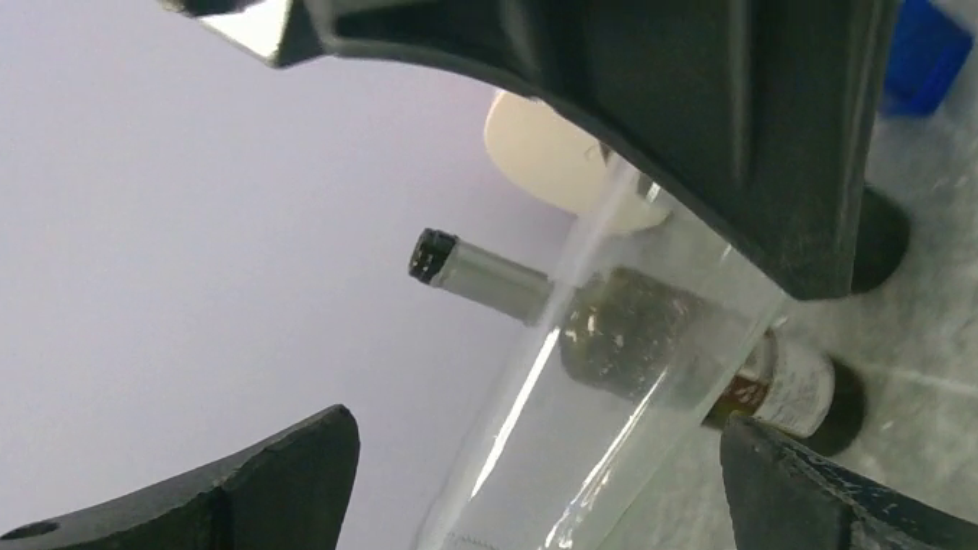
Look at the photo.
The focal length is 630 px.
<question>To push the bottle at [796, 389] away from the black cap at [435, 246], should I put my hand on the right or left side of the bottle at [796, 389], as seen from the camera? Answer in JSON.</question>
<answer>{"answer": "left"}</answer>
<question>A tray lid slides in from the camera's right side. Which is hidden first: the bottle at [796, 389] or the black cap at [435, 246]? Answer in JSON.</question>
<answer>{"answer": "the bottle"}</answer>
